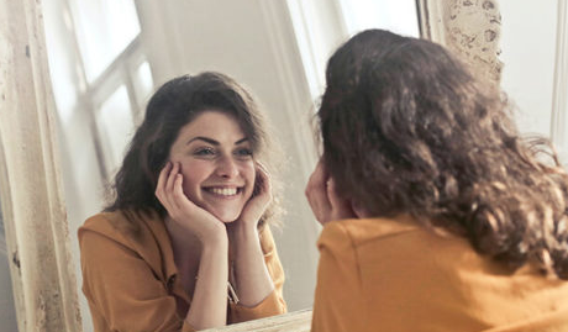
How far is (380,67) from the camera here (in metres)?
0.86

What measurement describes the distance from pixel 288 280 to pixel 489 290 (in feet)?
1.83

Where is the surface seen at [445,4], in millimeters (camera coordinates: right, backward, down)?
(380, -1429, -382)

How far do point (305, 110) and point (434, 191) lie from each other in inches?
20.7

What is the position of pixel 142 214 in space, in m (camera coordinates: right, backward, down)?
(-0.26, -1.07, 0.09)

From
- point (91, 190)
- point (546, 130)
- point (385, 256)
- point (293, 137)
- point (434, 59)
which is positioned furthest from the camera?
point (546, 130)

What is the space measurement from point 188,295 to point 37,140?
0.38m

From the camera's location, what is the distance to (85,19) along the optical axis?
1059mm

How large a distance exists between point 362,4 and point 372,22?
46 millimetres

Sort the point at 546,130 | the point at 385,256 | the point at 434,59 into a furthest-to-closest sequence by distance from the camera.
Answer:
1. the point at 546,130
2. the point at 434,59
3. the point at 385,256

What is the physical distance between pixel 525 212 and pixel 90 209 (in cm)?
70

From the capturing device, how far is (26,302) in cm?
93

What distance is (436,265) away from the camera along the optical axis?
69 centimetres

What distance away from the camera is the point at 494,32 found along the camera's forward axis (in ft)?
4.66

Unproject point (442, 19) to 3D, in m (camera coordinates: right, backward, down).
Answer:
(0.37, -1.42, -0.35)

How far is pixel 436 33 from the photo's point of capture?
1419 millimetres

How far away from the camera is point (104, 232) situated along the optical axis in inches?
40.8

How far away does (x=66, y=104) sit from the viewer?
1.02 m

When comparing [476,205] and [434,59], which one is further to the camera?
[434,59]

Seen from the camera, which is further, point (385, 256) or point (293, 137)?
point (293, 137)

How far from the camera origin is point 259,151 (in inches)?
46.4

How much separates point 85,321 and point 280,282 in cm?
38

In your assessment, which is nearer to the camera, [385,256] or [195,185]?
[385,256]
